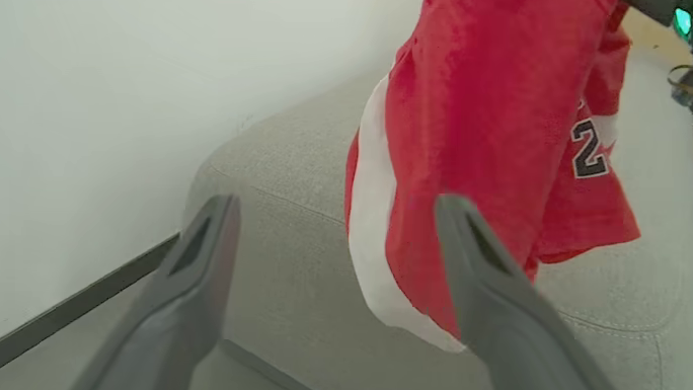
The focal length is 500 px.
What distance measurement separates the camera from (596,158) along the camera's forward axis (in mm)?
256

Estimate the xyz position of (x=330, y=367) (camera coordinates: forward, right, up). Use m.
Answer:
(0.519, -0.016, -0.180)

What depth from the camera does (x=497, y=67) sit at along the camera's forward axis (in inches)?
9.34

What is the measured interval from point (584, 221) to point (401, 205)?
0.100 meters

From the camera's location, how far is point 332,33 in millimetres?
1209

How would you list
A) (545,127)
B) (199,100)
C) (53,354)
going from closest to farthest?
(545,127), (53,354), (199,100)

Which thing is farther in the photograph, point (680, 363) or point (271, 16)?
point (271, 16)

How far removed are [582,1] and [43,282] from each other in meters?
0.801

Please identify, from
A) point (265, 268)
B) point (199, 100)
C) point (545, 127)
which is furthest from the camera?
point (199, 100)

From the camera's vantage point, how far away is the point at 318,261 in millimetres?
500

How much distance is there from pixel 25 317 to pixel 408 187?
0.725 meters

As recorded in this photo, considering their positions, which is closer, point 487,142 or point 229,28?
point 487,142

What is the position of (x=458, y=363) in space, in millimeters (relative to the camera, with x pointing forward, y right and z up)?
(438, 99, -149)

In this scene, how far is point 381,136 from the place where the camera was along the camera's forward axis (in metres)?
0.277

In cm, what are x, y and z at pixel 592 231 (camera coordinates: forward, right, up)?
(26.4, 13.3, -2.0)

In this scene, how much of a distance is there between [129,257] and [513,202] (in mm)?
789

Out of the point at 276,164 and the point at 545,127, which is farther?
the point at 276,164

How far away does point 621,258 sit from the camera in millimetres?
429

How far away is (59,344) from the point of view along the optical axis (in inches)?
30.96

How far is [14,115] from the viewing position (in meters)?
0.634

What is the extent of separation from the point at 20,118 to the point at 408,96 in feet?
1.977

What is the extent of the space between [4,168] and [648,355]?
0.761m

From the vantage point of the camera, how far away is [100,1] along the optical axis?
0.682 m
